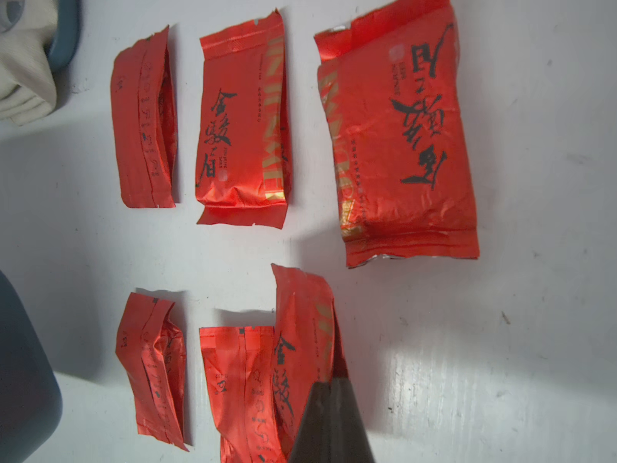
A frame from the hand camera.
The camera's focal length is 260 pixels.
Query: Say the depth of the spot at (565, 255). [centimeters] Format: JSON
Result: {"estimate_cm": 9.9}
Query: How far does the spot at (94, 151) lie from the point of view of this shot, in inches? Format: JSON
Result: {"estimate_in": 8.0}
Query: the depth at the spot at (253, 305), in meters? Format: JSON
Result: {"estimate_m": 0.149}
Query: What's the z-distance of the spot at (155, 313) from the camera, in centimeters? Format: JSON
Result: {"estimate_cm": 16.7}
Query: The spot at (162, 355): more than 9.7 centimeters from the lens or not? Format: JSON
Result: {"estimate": true}
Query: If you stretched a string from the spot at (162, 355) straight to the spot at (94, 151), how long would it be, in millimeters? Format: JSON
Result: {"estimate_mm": 160}
